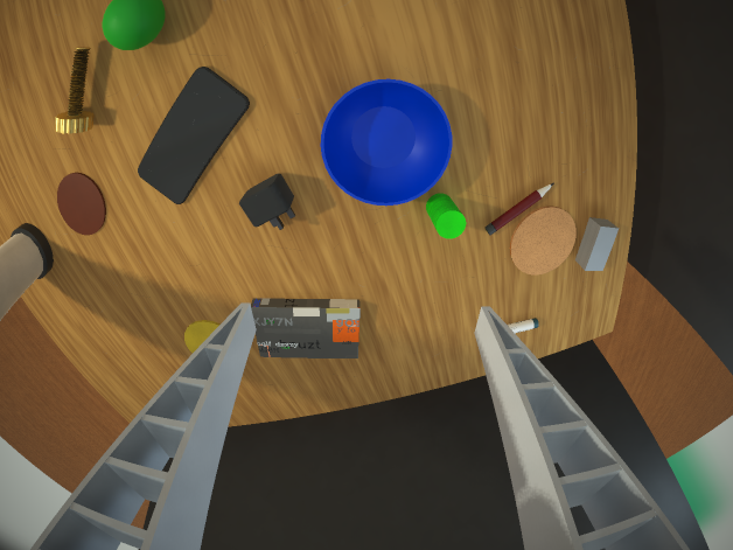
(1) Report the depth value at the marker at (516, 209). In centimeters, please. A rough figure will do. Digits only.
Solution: 38
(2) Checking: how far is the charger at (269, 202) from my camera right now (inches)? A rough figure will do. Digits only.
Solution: 13
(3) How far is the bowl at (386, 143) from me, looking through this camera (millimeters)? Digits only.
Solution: 345
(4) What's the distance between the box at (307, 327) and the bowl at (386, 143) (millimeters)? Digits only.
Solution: 249
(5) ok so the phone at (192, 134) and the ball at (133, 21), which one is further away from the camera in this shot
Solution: phone
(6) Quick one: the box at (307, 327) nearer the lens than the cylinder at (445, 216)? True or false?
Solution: False.
